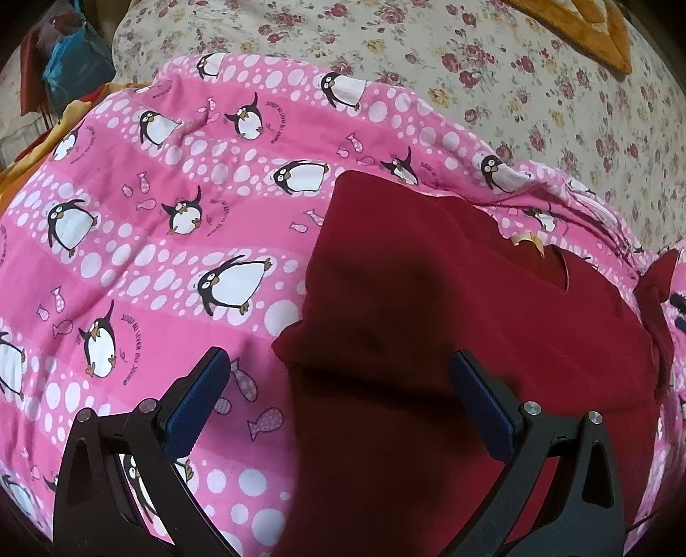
Distance from point (141, 312) to the pink penguin blanket at (150, 256)? It comes to 60 mm.
Do you think the pink penguin blanket at (150, 256) or point (291, 337) is closer to the camera? Point (291, 337) is in front.
Report the depth value at point (141, 312). Maybe 151 mm.
